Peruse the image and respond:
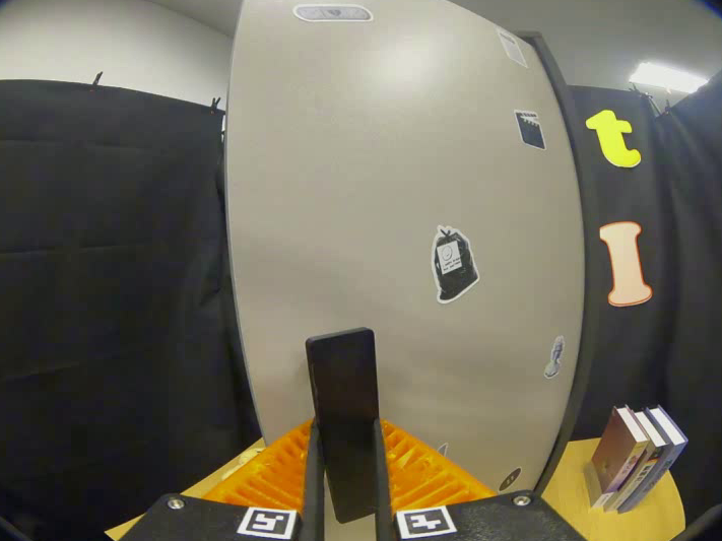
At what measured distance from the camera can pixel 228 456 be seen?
105.5 centimetres

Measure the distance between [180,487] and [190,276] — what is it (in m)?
0.97

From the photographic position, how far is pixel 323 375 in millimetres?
139

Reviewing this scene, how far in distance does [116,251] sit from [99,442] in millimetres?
762

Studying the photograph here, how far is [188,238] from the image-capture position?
3.698 feet

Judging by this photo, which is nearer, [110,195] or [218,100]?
[110,195]

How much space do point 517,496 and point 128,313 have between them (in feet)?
3.83

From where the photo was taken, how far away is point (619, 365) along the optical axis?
29.96 inches

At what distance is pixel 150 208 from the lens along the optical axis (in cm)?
100.6

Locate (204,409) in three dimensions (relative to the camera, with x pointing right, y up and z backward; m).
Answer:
(-0.583, -0.589, -1.039)

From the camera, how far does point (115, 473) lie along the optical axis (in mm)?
702

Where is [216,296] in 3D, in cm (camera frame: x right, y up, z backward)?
(-54.3, -11.0, -117.0)

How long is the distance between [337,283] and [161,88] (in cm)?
178.7

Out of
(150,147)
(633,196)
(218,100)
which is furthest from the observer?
(218,100)

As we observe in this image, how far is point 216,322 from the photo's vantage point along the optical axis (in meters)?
1.15

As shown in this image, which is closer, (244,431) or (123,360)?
(123,360)

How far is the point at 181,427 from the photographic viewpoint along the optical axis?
3.136 feet

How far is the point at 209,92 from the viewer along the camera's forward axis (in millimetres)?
1481

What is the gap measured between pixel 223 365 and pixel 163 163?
3.028 ft

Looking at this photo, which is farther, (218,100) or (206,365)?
(218,100)

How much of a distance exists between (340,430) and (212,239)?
1229 mm

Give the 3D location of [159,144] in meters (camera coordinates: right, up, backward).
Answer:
(-0.781, 0.576, -1.043)

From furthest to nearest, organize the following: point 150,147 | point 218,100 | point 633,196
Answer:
point 218,100
point 150,147
point 633,196
